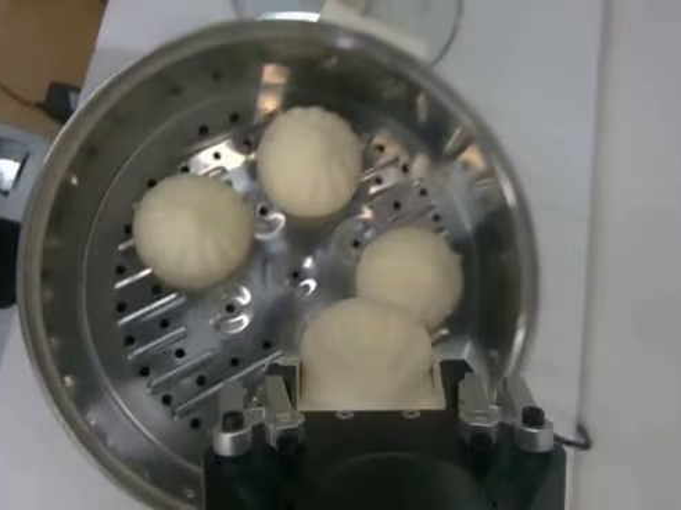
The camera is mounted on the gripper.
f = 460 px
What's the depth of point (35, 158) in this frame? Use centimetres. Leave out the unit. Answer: 95.8
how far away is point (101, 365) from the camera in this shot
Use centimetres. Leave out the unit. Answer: 29.5
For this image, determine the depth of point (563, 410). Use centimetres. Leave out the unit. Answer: 49.2
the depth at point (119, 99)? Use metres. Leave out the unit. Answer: 0.265
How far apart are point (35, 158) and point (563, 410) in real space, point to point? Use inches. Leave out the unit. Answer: 41.9
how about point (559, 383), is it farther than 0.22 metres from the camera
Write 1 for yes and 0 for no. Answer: 1
